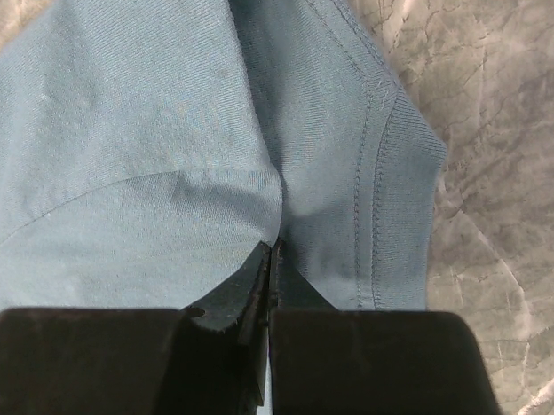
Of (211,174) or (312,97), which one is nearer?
(312,97)

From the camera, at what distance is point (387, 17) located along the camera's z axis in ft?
0.35

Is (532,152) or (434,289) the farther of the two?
(434,289)

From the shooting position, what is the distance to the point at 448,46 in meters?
0.11

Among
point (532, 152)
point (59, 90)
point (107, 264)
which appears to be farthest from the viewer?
point (107, 264)

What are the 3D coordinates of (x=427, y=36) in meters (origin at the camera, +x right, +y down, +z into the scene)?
(0.047, -0.053, 0.106)

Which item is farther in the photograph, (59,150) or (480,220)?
(59,150)

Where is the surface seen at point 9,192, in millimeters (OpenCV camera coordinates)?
(-131, -7, 171)

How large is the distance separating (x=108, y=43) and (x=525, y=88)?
14.2 cm

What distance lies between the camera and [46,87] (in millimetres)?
140

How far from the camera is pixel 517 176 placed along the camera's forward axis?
0.382ft

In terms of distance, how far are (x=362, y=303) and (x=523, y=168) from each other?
7.9 cm

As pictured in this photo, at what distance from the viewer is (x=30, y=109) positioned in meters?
0.15

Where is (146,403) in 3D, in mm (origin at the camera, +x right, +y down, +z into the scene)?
(-11, 16, 29)

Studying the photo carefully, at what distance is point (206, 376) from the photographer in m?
0.05

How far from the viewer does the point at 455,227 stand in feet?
0.42

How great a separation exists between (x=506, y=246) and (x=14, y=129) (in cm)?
21.0

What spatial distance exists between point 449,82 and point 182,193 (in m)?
0.11

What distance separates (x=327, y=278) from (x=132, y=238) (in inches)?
3.51

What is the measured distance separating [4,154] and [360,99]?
0.16m

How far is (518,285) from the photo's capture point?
0.435ft

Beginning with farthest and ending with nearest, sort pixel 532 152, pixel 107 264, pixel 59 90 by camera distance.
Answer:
pixel 107 264 → pixel 59 90 → pixel 532 152

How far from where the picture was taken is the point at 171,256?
0.16 meters
